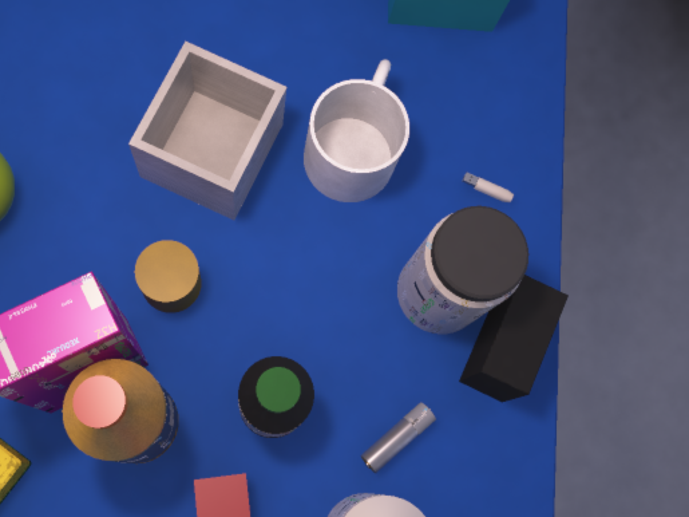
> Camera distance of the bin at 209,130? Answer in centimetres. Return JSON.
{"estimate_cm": 75.4}
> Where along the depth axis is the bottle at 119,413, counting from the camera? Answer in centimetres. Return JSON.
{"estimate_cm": 50.5}
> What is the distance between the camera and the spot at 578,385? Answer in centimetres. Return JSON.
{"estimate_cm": 159.7}
